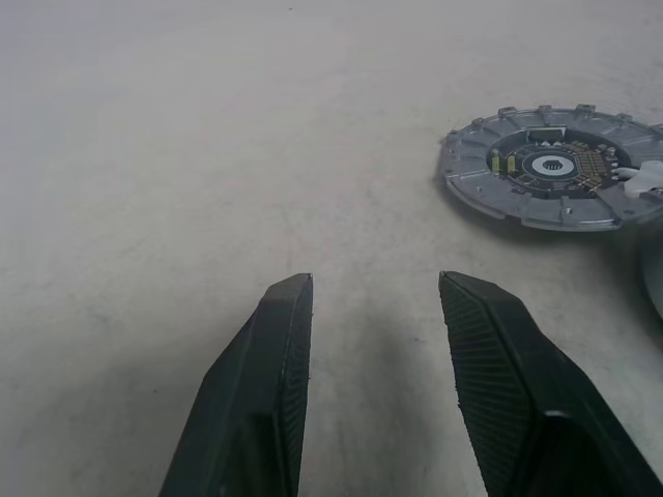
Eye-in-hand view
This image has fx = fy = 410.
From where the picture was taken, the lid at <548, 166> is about 149 mm away.
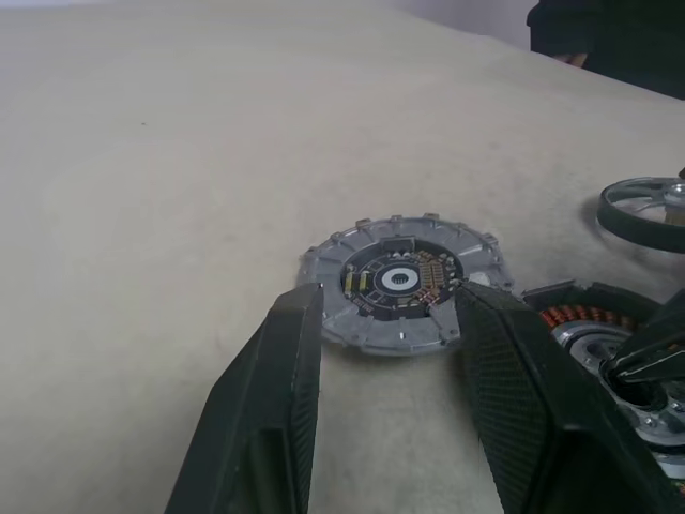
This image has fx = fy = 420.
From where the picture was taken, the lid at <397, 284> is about 162 mm away.
